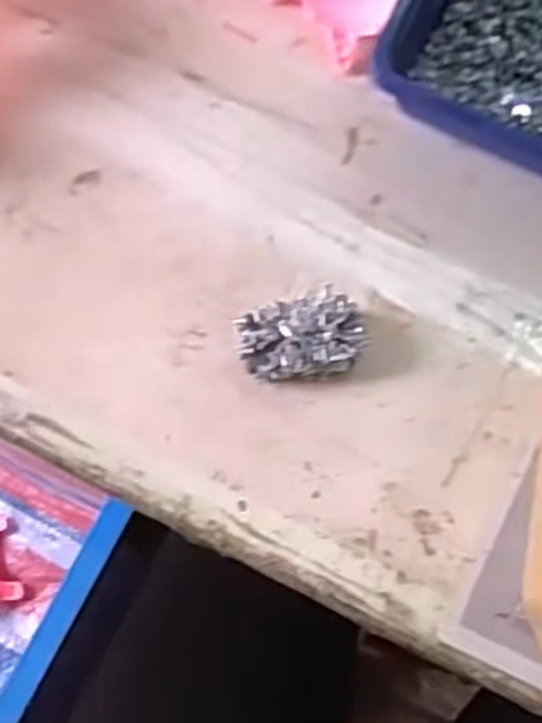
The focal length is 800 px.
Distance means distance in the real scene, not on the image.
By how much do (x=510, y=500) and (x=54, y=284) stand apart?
0.745 ft

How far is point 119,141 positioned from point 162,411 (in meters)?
0.132

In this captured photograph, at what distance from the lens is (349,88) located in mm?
410

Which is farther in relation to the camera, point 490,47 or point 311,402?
point 490,47

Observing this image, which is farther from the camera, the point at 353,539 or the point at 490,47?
the point at 490,47

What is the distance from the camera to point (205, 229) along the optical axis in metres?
0.388

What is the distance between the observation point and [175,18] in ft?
1.374

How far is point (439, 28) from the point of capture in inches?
15.77

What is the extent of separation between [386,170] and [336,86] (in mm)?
46

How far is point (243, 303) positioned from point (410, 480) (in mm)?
110

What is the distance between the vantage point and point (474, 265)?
394 millimetres

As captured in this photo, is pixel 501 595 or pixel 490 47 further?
pixel 490 47

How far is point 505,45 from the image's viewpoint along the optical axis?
40.6cm

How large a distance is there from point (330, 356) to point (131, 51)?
0.181 m

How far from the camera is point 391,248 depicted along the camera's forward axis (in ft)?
1.291

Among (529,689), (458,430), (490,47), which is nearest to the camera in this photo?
(529,689)

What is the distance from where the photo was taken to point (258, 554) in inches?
13.54

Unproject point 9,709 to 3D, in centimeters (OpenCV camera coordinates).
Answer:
(-19.9, 26.4, 56.7)

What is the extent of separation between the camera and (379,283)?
1.268 feet

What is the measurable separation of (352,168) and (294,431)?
130mm

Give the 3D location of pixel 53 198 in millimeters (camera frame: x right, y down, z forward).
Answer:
(-102, -73, 387)

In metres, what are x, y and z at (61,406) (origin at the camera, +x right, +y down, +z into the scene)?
(-0.093, 0.021, 0.356)

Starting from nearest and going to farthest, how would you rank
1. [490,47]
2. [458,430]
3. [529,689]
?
[529,689] < [458,430] < [490,47]
